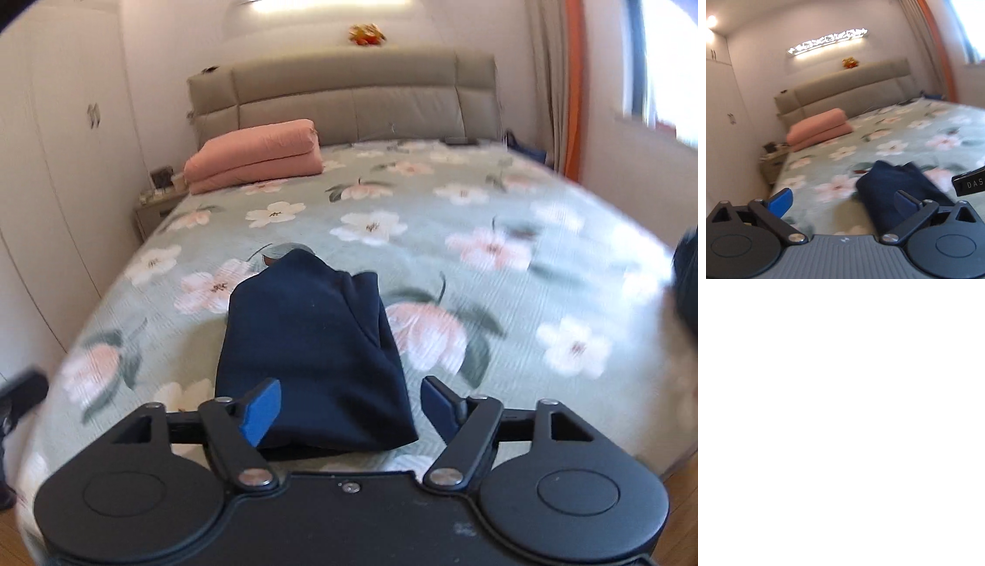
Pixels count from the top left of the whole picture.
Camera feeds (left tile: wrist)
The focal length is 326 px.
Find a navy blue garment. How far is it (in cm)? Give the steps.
Pixel: (312, 348)
Edges: (216, 377), (394, 338)
Size in pixels = √((394 − 216)² + (377 − 338)²) = 182 px
Actual size ≈ 23.5 cm
Distance = focal length × actual size ÷ size in pixels = 326 × 23.5 ÷ 182 = 42.1 cm
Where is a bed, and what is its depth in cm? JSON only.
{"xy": [502, 210], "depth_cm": 89.5}
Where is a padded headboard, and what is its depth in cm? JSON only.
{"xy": [349, 96], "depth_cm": 160.0}
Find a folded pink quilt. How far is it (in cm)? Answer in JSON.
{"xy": [258, 153], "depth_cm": 124.3}
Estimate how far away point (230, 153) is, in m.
1.236
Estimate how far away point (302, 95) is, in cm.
157.7
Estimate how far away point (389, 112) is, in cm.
167.3
